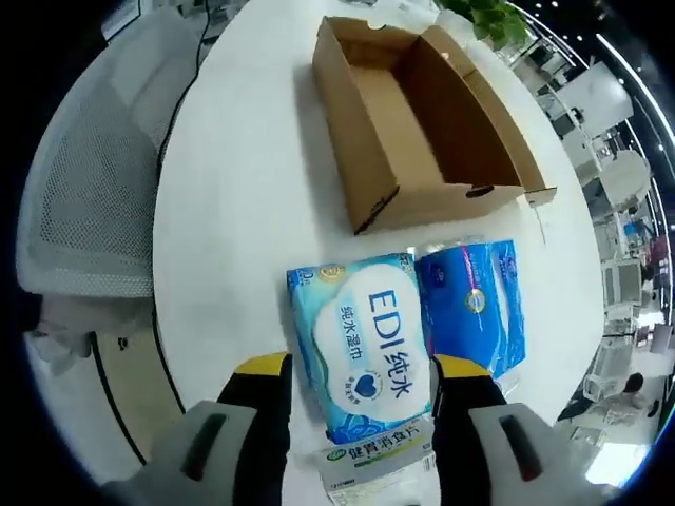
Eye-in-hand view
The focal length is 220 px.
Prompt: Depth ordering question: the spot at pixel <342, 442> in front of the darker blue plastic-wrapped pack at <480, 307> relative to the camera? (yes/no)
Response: Yes

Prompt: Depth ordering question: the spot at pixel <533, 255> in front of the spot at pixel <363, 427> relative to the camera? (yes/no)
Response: No

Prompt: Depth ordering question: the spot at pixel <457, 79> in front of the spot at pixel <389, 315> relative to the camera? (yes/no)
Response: No

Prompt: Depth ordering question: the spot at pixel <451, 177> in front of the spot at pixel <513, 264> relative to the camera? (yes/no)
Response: No

